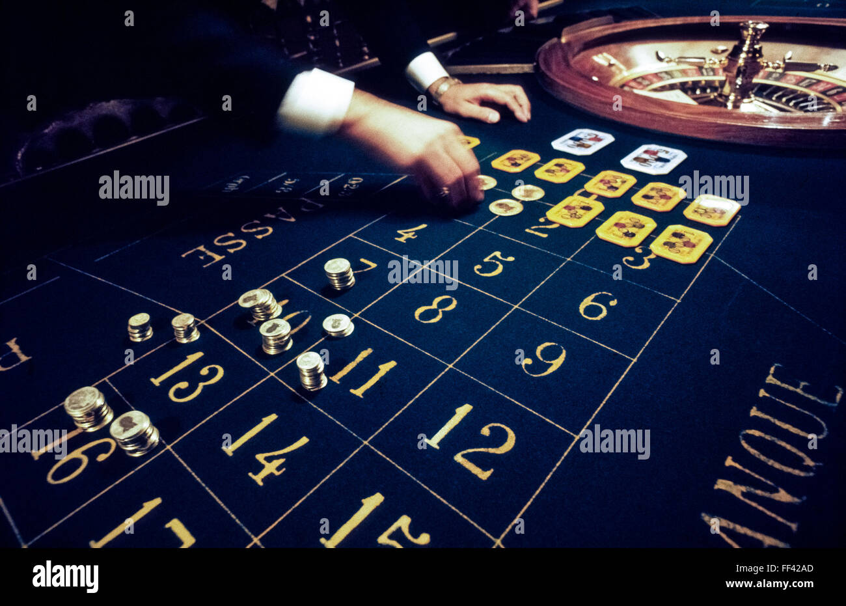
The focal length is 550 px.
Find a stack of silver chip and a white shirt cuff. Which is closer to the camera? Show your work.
Stack of silver chip: at (88, 409), depth ~ 40.3 cm
White shirt cuff: at (315, 102), depth ~ 58.5 cm
Comparison: 40.3 < 58.5
Closer: stack of silver chip
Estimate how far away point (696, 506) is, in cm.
33.9
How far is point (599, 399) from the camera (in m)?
0.396
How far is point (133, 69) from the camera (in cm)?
71.3
